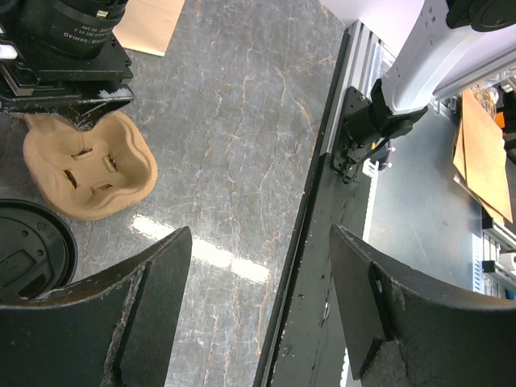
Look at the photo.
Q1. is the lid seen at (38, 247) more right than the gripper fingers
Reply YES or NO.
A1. NO

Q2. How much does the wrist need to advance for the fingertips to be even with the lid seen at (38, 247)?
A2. 1.3 in

